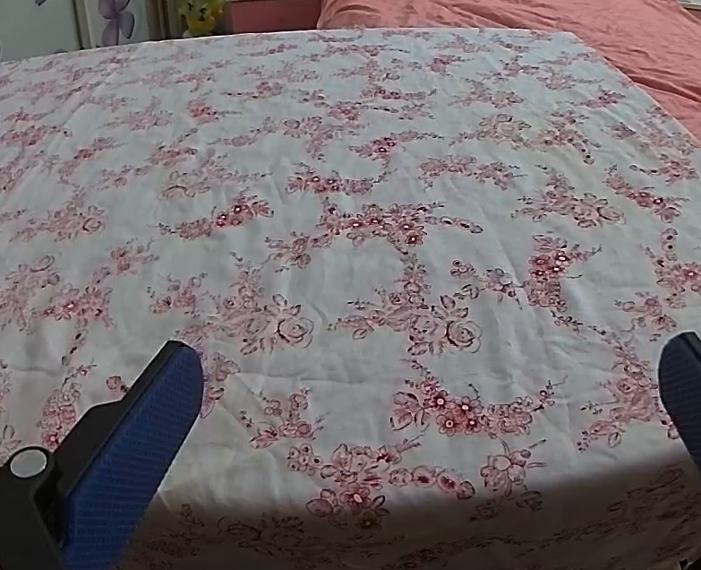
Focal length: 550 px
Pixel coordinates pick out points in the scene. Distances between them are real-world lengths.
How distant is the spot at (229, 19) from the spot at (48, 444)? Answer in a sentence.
Taking depth into account, the spot at (48, 444) and the spot at (229, 19) are 2465 millimeters apart.
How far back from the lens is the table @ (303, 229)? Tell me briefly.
The depth of the table @ (303, 229) is 321 millimeters.
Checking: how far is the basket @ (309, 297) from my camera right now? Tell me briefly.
No basket in view, so I can't say.
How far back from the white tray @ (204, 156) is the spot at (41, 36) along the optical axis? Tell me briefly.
I can't see the white tray here.
